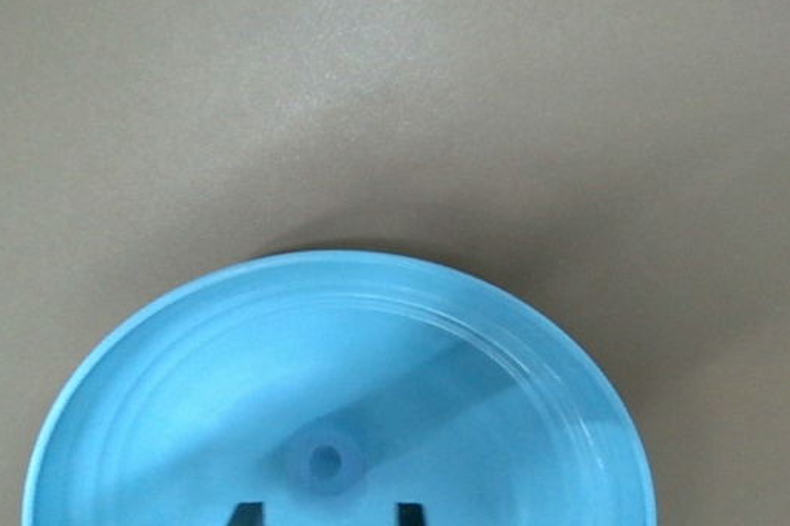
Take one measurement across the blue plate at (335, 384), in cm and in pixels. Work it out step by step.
Real span ≈ 18.3 cm
Edge pixels: (31, 462), (645, 462)
Apparent span = 645 - 31 = 614 px
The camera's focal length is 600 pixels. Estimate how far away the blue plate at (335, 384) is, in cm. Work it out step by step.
Depth = focal length · real span / apparent span = 600 · 18.3 / 614 = 17.9 cm
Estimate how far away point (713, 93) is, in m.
0.178
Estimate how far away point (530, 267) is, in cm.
19.1
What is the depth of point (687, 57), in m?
0.176
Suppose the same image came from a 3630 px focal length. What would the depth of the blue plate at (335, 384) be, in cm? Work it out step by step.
Depth = focal length · real span / apparent span = 3630 · 18.3 / 614 = 108.2 cm
